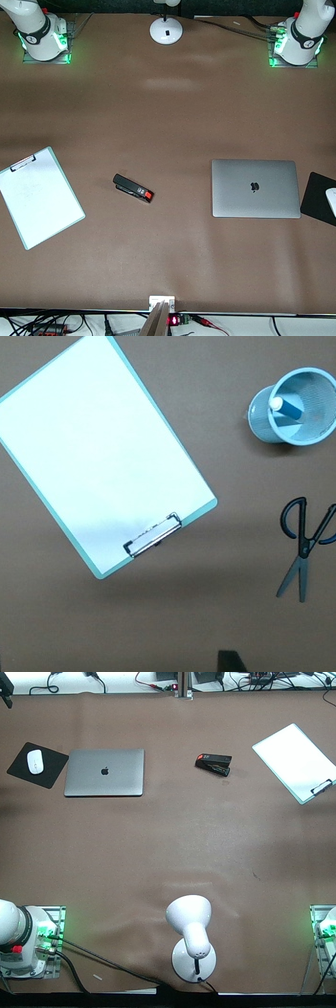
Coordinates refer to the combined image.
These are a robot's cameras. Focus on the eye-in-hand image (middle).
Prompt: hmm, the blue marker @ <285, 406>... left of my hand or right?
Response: Pretty sure it's right.

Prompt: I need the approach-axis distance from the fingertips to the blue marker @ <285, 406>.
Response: Around 31.8 centimetres forward.

